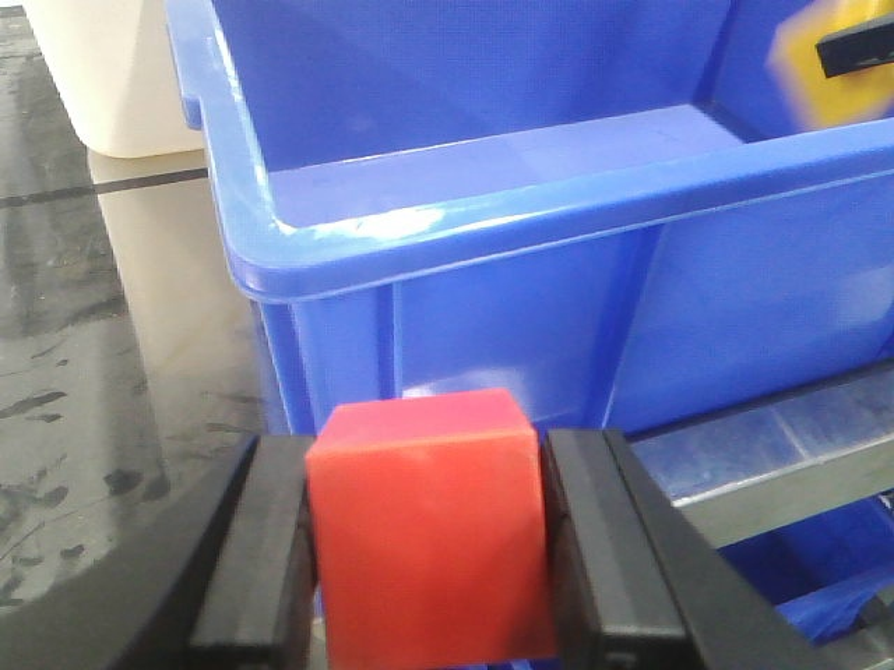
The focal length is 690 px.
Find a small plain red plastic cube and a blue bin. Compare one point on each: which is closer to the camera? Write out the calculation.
Small plain red plastic cube: at (423, 485), depth ≈ 9.9 cm
Blue bin: at (569, 203), depth ≈ 22.3 cm
Compare the depths: 9.9 < 22.3
Closer: small plain red plastic cube
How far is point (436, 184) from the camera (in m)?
0.53
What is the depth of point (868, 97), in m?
0.39
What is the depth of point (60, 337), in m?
0.41
